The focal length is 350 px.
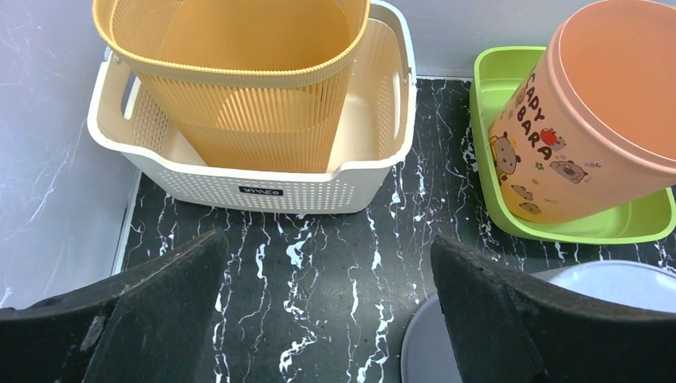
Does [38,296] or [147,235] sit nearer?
[38,296]

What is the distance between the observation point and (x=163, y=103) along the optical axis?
0.343m

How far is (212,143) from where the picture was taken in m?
0.406

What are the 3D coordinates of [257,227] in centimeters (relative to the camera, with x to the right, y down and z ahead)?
(-11.7, 5.1, 54.3)

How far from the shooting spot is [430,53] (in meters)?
0.648

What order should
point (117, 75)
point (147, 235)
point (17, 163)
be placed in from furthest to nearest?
point (147, 235), point (117, 75), point (17, 163)

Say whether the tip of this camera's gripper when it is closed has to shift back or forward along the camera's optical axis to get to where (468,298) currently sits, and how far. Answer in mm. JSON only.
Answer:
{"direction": "back", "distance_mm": 42}

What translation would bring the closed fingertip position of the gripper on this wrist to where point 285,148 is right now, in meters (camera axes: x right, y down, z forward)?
(-0.052, -0.074, 0.257)

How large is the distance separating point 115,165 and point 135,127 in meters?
0.110

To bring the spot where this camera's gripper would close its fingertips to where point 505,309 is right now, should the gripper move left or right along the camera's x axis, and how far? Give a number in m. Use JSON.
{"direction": "right", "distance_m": 0.045}

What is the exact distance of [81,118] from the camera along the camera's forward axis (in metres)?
0.463

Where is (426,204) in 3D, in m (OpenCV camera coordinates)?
(0.157, 0.017, 0.573)

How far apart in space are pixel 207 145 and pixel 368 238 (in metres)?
0.277

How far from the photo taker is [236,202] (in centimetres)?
50.6

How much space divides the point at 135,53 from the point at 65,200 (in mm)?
224

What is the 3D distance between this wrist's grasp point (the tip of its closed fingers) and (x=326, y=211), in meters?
0.383

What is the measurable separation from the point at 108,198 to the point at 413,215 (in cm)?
47.5

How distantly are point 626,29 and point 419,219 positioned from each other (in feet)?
1.224

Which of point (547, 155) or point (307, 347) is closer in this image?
point (547, 155)

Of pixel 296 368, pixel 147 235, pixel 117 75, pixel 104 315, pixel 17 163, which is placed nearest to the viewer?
pixel 104 315

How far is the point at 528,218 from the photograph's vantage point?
0.541 m

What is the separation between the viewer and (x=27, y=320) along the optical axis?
0.174 feet

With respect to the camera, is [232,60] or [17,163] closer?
[17,163]

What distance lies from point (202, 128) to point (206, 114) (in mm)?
34

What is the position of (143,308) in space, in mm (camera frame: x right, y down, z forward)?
(-46, 28, 84)

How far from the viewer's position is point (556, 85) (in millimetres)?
377

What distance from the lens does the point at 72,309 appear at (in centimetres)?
6.5
